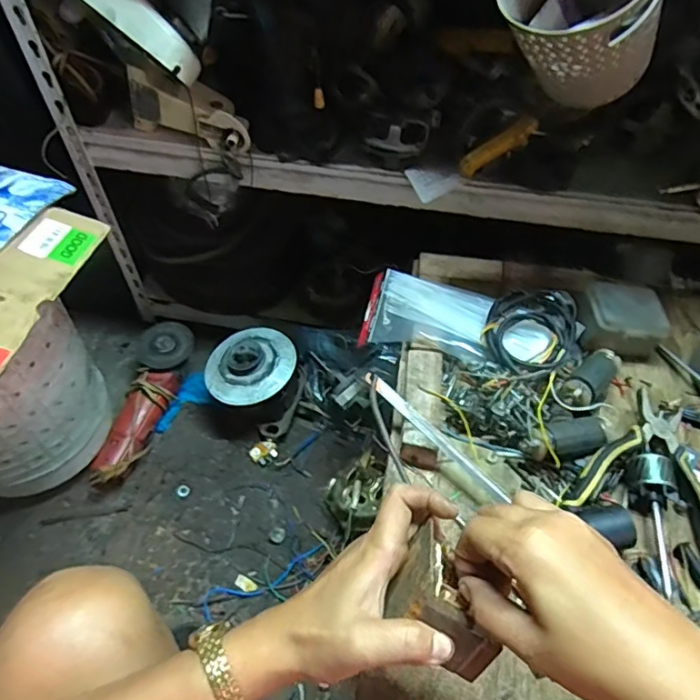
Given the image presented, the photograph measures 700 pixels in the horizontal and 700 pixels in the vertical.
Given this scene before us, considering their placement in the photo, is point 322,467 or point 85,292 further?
point 85,292

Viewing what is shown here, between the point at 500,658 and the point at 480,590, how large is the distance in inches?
9.20

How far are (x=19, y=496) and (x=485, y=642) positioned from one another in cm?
78.9

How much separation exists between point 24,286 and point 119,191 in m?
0.389

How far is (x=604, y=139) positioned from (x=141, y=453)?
850 mm

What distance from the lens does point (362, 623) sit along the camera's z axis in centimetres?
30.6

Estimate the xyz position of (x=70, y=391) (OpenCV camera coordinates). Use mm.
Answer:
(-399, 59, 785)

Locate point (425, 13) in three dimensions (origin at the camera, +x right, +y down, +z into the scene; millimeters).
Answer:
(103, -463, 756)

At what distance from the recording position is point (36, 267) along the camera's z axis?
22.22 inches

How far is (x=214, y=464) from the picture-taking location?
36.30 inches

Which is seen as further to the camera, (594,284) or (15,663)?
(594,284)

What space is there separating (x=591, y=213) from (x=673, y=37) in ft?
0.689

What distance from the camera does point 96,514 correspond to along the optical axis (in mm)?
874

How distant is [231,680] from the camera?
12.26 inches

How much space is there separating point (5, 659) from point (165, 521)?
53.1 cm

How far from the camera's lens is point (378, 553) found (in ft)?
1.097

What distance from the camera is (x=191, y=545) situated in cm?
84.4

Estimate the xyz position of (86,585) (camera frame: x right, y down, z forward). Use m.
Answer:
(-0.177, 0.158, 0.370)

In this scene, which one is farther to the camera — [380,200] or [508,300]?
[380,200]

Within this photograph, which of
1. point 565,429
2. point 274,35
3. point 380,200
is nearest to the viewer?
point 565,429

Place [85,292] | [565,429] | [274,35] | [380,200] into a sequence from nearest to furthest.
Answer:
[565,429] < [274,35] < [380,200] < [85,292]

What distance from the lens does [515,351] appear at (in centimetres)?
60.4

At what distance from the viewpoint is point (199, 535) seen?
85.3 centimetres
